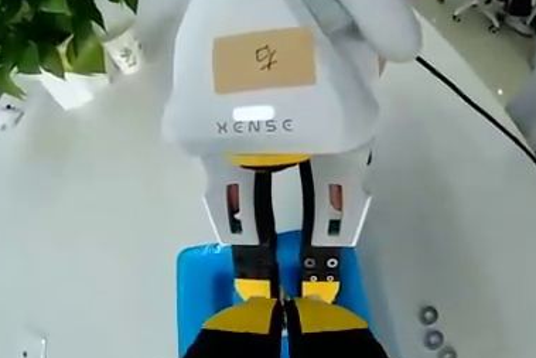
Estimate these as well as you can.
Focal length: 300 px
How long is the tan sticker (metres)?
0.026 metres.
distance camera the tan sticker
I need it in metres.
0.071 metres.
